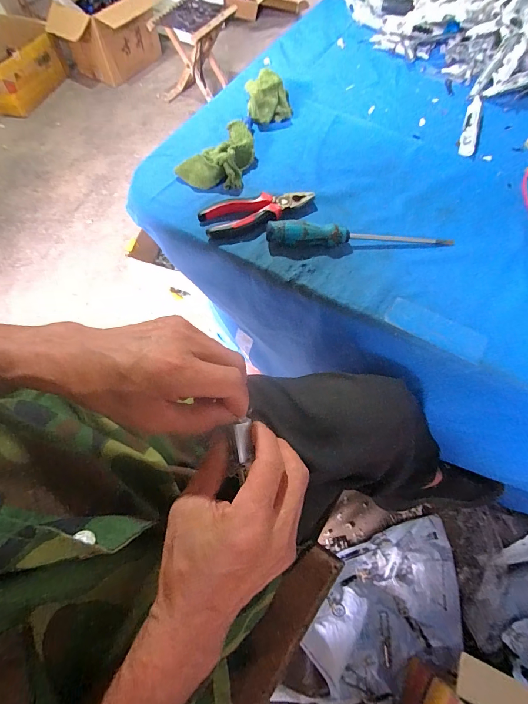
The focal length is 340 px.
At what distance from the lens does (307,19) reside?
29.16 inches

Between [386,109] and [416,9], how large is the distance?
230mm

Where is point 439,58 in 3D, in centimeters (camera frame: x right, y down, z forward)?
(34.3, -57.4, 66.3)

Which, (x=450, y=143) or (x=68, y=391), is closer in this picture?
(x=68, y=391)

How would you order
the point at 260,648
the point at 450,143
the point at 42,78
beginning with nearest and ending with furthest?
the point at 260,648
the point at 450,143
the point at 42,78

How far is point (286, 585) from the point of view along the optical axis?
1.545 feet

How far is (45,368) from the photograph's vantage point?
0.231m

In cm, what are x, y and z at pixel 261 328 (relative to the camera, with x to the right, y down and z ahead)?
(-0.4, -3.8, 54.9)

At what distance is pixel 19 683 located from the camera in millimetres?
190

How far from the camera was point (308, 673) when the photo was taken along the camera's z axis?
674mm

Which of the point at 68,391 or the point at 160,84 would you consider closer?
the point at 68,391

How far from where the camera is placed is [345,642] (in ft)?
2.275

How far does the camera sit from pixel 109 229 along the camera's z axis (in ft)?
4.267

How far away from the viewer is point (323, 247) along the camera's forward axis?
1.465 ft

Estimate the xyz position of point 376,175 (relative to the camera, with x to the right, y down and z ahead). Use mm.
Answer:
(172, -270, 518)

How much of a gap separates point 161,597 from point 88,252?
1310mm

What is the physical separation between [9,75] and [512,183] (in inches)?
78.47

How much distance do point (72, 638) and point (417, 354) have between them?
1.363ft

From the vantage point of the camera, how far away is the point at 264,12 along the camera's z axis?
6.701 feet

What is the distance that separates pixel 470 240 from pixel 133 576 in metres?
0.545

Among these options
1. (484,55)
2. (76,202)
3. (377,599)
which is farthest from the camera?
(76,202)

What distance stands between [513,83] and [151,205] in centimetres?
64.8

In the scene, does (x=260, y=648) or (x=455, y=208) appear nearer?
(x=260, y=648)
